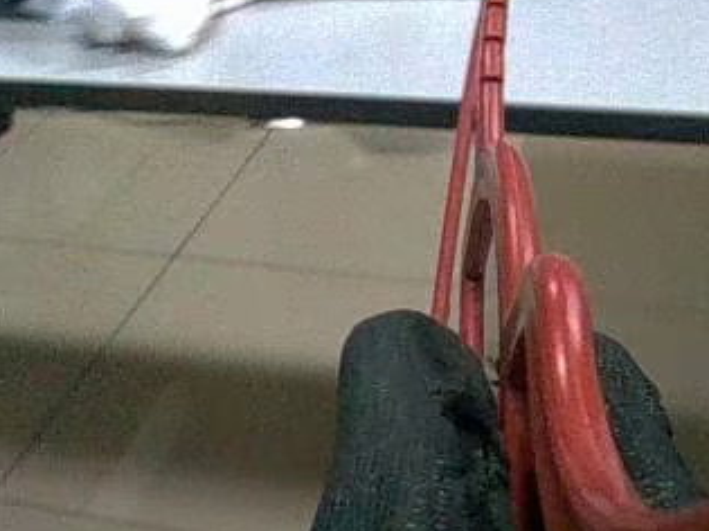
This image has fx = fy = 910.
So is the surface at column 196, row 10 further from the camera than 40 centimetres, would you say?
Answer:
Yes
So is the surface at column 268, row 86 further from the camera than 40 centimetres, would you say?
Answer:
Yes
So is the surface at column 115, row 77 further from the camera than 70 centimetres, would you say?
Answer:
No
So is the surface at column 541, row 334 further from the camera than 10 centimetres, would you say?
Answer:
No
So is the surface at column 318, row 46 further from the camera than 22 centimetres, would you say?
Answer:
Yes
